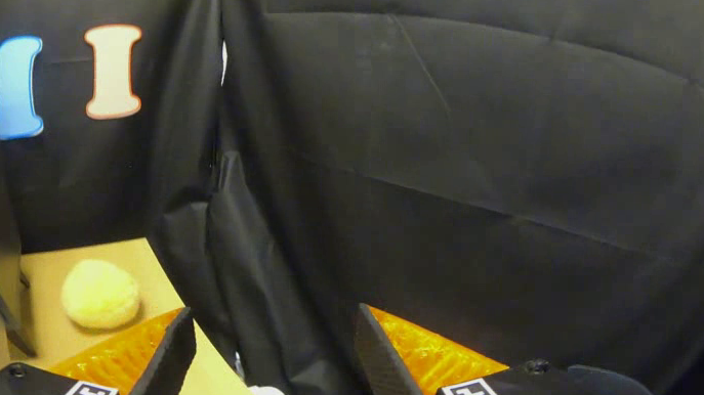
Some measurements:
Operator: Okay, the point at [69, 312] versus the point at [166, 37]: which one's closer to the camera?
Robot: Pretty sure it's the point at [69, 312].
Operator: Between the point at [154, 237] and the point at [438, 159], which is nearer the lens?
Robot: I'd say the point at [438, 159].
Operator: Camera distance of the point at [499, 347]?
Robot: Approximately 60.5 centimeters.
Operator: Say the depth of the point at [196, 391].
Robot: It's 42.0 centimeters away.
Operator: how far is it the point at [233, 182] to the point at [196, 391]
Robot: I'd say 66.5 centimeters.
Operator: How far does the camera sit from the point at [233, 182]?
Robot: Looks like 91.1 centimeters.
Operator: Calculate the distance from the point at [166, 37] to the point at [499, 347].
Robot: I get 126.6 centimeters.
